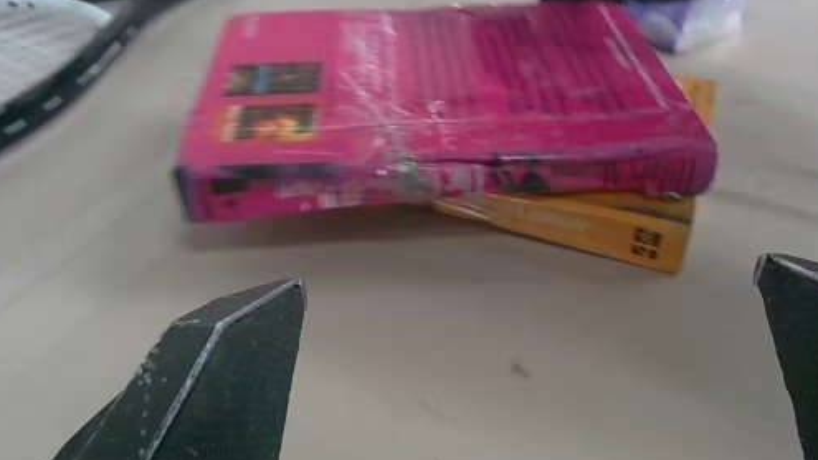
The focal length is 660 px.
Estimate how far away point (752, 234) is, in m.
0.311
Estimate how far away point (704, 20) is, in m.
0.470
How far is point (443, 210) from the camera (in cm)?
29.4
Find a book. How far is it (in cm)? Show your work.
Position in the image: (437, 91)
Edge pixels: (187, 120), (682, 93)
Size in the image = √((682 − 187)² + (120 − 93)²) = 496 px
Real size ≈ 23.1 cm
Distance from the camera = focal length × real size / size in the image = 660 × 23.1 / 496 = 30.7 cm
